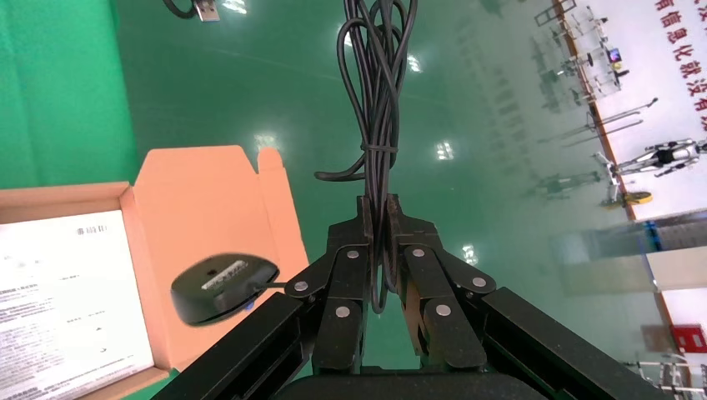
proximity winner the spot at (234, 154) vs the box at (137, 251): The box at (137, 251)
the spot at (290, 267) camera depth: 581 millimetres
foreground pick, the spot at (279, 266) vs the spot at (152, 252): The spot at (152, 252)
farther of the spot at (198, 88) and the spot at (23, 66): The spot at (198, 88)
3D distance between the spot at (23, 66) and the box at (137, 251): 269 millimetres
